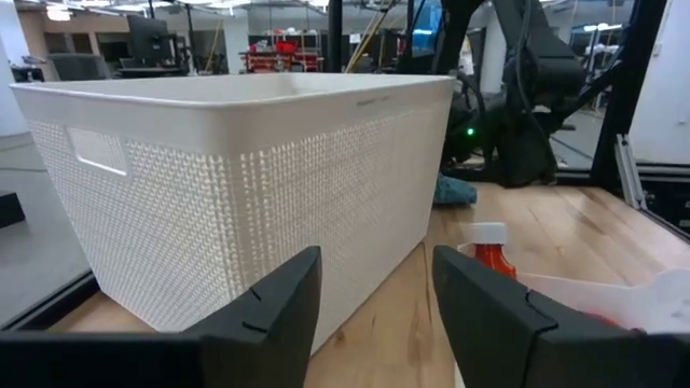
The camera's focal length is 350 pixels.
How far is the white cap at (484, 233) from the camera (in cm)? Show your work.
Physical span ≈ 3.2 cm
Edge pixels: (467, 233), (507, 233)
Span in the image = 507 − 467 = 40 px
Distance from the camera = focal length × physical span ÷ span in the image = 350 × 3.2 ÷ 40 = 28.0 cm
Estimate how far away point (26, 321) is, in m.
0.326
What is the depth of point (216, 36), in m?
4.480
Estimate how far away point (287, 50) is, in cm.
453.5
